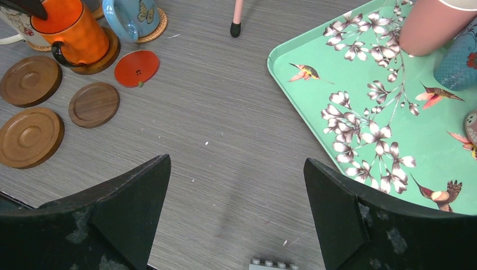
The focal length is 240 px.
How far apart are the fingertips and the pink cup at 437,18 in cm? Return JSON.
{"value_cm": 39.4}
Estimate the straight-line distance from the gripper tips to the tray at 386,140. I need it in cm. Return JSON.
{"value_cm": 31.5}
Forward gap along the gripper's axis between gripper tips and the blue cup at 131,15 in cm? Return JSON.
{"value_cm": 34.5}
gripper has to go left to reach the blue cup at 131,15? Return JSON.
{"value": true}
